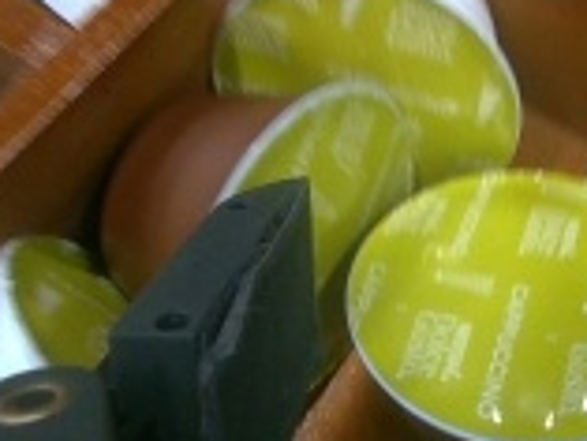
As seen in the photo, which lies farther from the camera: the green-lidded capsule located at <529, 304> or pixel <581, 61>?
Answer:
Pixel <581, 61>.
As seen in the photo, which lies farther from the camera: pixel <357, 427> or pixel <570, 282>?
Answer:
Pixel <357, 427>.
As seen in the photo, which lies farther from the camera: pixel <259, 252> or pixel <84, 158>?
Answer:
Pixel <84, 158>.
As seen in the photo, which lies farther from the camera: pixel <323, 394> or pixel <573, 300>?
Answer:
Pixel <323, 394>.
